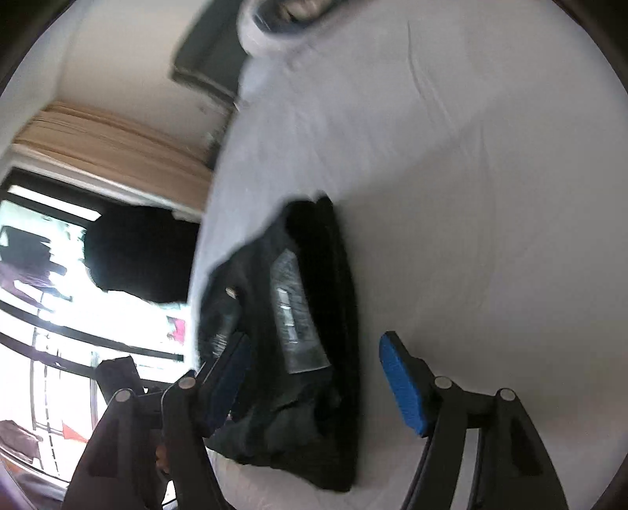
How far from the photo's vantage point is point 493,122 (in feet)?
0.331

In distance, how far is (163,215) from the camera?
1.134 meters

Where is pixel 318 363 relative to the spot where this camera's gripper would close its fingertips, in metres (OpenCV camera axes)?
(0.002, 0.018, 0.001)

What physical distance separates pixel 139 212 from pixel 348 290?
1.353 meters

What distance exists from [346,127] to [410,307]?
0.677ft

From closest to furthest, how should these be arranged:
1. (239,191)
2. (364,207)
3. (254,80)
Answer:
(364,207)
(239,191)
(254,80)

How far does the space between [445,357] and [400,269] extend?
0.059 metres

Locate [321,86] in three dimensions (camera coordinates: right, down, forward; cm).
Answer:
(1.5, -30.3, 31.7)

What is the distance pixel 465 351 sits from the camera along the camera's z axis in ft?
0.301

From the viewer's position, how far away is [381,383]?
0.119m

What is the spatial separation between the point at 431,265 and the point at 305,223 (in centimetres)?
8.9

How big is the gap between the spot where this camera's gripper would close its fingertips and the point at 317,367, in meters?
0.020

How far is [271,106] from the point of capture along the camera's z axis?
0.519 metres

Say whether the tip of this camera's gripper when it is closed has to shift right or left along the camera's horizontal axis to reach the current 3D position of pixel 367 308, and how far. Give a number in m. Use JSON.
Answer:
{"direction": "right", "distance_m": 0.034}

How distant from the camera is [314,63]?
0.391 m

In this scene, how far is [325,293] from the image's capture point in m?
0.146

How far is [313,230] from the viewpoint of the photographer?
0.540 ft

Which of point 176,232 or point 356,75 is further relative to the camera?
point 176,232

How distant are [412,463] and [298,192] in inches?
10.48

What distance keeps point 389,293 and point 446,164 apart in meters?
0.093

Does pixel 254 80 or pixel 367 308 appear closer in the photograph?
pixel 367 308

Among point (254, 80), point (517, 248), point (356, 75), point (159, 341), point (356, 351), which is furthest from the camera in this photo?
point (159, 341)

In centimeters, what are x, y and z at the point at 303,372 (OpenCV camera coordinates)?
(-0.5, 6.2, 13.6)

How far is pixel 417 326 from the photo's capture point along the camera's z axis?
116 millimetres

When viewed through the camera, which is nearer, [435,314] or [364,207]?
[435,314]

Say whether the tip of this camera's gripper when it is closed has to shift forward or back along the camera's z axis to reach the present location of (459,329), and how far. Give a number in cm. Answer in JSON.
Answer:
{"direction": "back", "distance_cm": 3.1}

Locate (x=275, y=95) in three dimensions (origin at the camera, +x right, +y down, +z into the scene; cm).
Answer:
(-10.1, -47.5, 53.1)
